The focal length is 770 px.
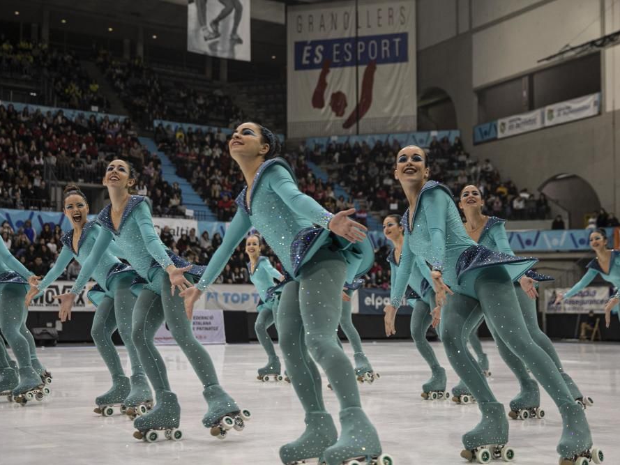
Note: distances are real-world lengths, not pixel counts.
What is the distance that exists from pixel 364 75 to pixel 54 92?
1337cm

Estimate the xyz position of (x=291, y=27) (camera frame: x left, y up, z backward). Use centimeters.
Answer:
(87, 946, -3535)

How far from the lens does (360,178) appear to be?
31.9 m

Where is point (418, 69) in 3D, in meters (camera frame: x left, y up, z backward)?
(-5.22, 7.89, -37.01)

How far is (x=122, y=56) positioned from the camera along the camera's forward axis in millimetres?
37686

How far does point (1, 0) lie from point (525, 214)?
23.6 meters

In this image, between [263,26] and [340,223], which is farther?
[263,26]

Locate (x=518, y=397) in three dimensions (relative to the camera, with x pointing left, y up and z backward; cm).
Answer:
(-171, -135, -627)

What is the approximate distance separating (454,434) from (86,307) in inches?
623

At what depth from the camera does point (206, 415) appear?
195 inches

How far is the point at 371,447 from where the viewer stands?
3.38 metres

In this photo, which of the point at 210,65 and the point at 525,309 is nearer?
the point at 525,309

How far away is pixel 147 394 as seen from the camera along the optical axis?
20.5ft

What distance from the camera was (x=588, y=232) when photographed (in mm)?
25611

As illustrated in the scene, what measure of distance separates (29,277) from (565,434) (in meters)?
5.36

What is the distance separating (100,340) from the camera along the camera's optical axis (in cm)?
665

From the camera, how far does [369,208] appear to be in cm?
3074

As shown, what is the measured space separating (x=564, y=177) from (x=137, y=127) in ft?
61.7

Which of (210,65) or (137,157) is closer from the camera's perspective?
(137,157)

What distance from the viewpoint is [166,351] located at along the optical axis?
17.3 m

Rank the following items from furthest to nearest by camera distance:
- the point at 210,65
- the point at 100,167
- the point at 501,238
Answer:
1. the point at 210,65
2. the point at 100,167
3. the point at 501,238

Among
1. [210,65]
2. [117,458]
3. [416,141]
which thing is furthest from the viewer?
[210,65]

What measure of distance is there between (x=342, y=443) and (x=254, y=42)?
3622cm
